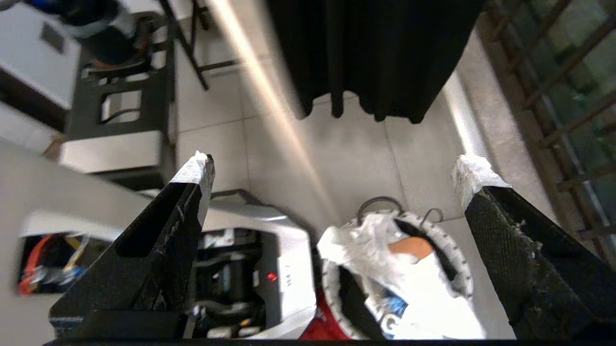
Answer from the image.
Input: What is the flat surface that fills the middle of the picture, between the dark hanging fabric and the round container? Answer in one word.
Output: Floor
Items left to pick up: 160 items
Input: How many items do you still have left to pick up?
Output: I still have 160 items left to pick up.
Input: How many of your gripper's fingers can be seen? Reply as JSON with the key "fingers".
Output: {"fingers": 2}
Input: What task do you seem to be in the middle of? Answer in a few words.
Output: Reaching toward a container of items
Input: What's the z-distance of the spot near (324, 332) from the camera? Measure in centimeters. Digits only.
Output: 102.4
